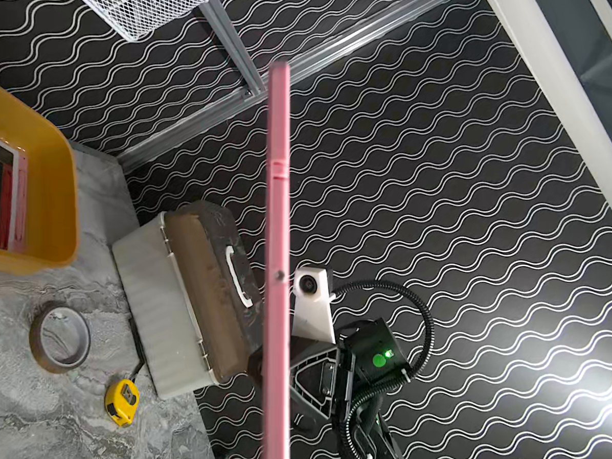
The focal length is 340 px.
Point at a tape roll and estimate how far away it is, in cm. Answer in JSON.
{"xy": [60, 340], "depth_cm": 48.1}
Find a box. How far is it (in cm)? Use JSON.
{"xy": [52, 200], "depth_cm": 52.4}
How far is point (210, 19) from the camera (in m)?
0.621
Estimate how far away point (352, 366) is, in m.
0.364
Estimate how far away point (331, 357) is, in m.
0.343
